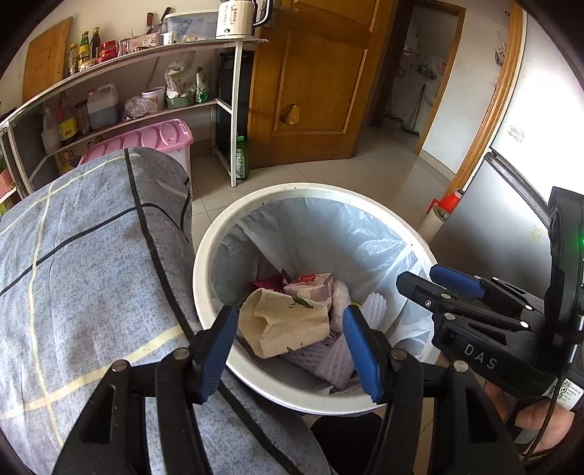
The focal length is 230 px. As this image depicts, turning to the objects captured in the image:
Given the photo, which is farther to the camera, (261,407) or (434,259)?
(434,259)

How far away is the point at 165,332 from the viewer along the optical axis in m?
0.128

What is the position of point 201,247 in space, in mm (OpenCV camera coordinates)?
(-73, -3, 180)

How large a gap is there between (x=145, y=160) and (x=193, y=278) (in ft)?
0.868

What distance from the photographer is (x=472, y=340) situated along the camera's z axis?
74 mm

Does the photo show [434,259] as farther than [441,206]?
No

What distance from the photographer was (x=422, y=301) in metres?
0.131

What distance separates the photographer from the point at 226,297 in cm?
22.8

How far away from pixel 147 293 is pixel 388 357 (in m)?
0.160

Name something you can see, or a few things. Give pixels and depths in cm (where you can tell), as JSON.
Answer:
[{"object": "grey checked cloth", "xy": [84, 263]}, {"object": "green bottle", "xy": [241, 161], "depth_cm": 101.7}, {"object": "grey fridge", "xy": [511, 227]}, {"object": "white round trash bin", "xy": [234, 219], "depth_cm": 21.6}, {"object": "pink-lidded box", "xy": [146, 137], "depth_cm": 72.5}, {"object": "white shelf rack", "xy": [234, 110], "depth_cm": 76.9}]

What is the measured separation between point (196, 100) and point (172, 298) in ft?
3.677

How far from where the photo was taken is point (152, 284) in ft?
0.486

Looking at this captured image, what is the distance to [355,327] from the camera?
9.5 centimetres

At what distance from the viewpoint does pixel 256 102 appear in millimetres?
900

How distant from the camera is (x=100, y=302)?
12.7 cm

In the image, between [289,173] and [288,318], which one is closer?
[288,318]

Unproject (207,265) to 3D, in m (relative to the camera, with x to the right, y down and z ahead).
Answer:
(-0.064, 0.011, 0.171)

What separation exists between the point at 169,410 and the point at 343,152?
159.5cm
